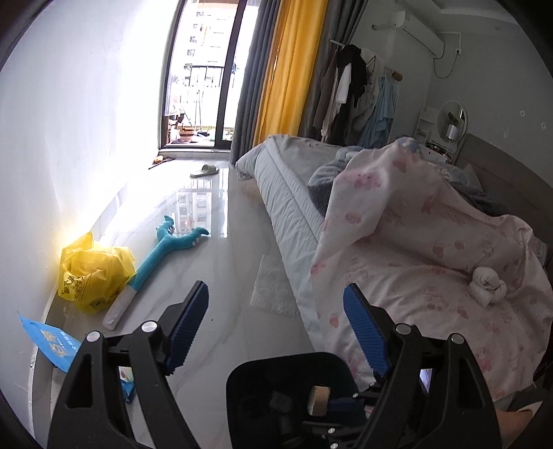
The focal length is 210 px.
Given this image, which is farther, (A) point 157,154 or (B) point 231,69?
(A) point 157,154

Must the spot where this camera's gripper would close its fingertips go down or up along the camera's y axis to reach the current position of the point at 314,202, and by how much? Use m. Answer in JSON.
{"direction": "up", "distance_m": 0.093}

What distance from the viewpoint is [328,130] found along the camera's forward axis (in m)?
1.683

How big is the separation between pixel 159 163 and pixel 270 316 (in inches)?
67.56

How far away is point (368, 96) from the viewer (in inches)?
63.93

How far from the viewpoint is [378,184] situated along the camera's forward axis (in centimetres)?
33.6

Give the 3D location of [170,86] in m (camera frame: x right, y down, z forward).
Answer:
(-1.032, -1.415, 1.565)

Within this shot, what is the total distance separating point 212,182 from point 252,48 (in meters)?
1.183

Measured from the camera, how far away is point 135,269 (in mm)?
728

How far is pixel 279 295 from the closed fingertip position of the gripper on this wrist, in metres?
0.687

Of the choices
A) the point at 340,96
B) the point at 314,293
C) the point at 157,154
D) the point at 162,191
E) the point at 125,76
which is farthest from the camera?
the point at 157,154

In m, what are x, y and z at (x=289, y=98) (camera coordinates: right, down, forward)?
(0.128, -1.168, 1.645)

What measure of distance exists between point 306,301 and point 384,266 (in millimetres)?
226

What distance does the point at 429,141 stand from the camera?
191.8 centimetres

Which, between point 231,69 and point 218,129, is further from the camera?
point 218,129

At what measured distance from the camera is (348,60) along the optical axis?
1.277 m

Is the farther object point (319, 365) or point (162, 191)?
point (162, 191)

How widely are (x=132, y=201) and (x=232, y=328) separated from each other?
3.394ft

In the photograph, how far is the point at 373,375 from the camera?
0.244m

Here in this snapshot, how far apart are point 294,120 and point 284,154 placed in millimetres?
1144

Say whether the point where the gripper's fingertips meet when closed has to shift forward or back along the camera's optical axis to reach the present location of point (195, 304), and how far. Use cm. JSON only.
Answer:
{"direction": "back", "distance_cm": 3.5}

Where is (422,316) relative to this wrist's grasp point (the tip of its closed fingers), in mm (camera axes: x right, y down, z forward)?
(219, 95, 110)

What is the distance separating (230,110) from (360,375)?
2238 mm

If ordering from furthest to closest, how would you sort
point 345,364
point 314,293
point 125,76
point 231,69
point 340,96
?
1. point 231,69
2. point 340,96
3. point 125,76
4. point 314,293
5. point 345,364

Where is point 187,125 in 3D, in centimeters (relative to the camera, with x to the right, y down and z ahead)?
(-112.9, -134.4, 235.1)

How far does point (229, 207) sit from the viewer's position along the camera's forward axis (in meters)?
1.256

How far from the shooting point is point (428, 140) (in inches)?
76.23
